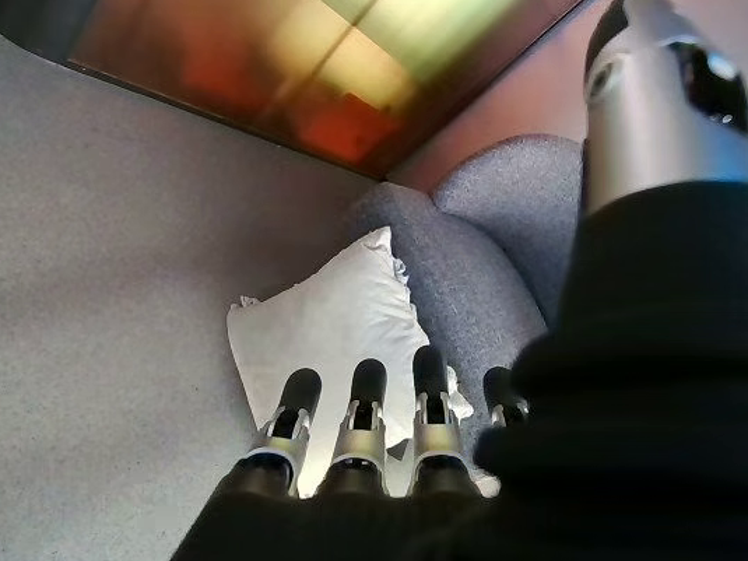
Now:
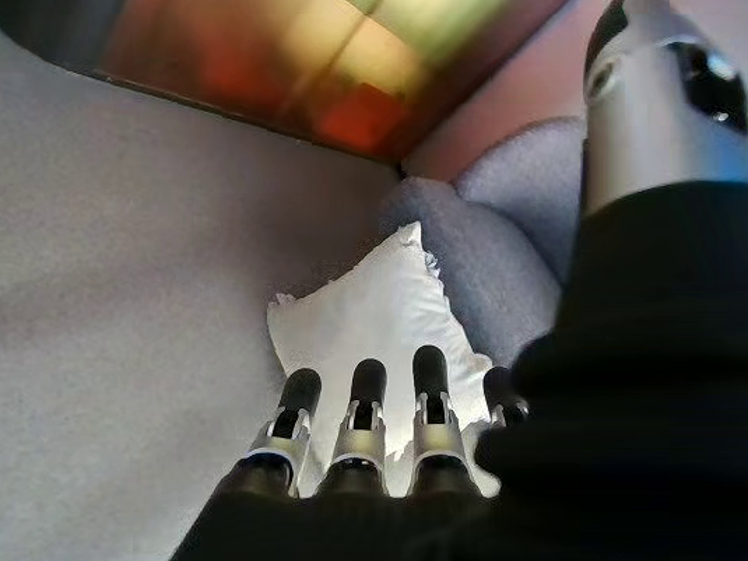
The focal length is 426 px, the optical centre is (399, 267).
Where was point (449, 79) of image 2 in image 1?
[435, 96]
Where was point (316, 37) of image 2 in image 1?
[301, 43]
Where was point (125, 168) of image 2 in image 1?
[89, 158]
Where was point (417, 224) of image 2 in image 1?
[387, 229]
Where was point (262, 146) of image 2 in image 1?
[240, 149]
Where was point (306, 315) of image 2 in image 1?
[266, 318]
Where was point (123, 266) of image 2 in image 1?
[74, 255]
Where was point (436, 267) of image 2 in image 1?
[405, 274]
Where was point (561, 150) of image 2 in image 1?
[540, 166]
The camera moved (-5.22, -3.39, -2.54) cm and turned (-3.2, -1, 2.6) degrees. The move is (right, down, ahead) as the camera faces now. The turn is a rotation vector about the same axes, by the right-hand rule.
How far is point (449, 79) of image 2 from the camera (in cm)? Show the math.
Same point in image 1: (435, 96)
Lens distortion: small
Without the rotation = (435, 96) rotated by (3.2, 1, -2.6) degrees = (435, 66)
Disparity in x = 435 - 449 = -14 px
Pixels from centre = 435 - 399 = 36 px
Depth = (focal length * move right - pixels from centre * move ahead) / disparity = (426 * (-5.22) - 36 * (-2.54)) / (-14) = (-2223.72 - (-91.44)) / (-14) = -2132.28 / (-14) = 152.3 cm
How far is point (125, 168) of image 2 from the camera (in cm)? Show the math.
Same point in image 1: (89, 158)
Lens distortion: small
Without the rotation = (89, 158) rotated by (3.2, 1, -2.6) degrees = (91, 148)
Disparity in x = 91 - 125 = -34 px
Pixels from centre = 91 - 399 = -308 px
Depth = (focal length * move right - pixels from centre * move ahead) / disparity = (426 * (-5.22) - (-308) * (-2.54)) / (-34) = (-2223.72 - 782.32) / (-34) = -3006.04 / (-34) = 88.4 cm
